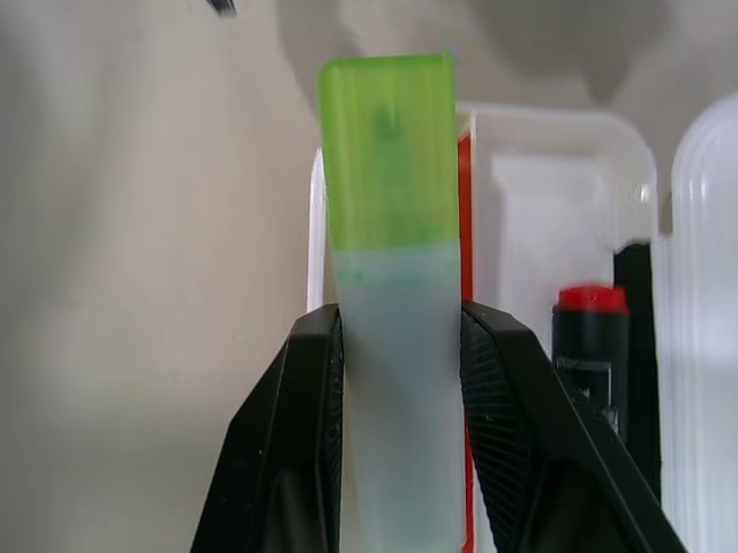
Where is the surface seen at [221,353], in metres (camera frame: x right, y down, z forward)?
(-0.047, 0.026, 0.152)

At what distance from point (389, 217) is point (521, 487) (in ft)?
0.16

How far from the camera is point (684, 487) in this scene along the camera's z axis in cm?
12.5

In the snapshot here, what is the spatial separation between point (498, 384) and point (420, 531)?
0.05 meters

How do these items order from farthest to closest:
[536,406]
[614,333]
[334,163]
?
[614,333]
[334,163]
[536,406]

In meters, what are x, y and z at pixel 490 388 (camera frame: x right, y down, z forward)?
(0.020, 0.018, 0.072)

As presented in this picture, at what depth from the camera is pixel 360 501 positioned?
10.1cm

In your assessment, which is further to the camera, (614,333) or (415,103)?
(614,333)

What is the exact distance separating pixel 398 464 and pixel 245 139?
0.385ft

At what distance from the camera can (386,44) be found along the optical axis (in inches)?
6.09

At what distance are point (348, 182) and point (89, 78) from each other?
0.422ft

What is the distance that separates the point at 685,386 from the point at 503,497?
92 mm

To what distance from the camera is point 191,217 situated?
6.12 inches

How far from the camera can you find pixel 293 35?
159 mm

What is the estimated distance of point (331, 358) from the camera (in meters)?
0.07

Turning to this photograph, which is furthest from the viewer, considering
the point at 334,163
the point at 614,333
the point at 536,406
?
the point at 614,333

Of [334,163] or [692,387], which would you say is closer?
[334,163]

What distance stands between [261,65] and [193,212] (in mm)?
57

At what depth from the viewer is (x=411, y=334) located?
0.294ft

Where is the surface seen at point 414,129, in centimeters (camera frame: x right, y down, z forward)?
(0.9, -2.7, 8.2)

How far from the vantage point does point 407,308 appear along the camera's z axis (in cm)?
8.9

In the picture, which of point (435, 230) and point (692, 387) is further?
point (692, 387)

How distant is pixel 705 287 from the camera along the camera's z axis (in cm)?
12.7
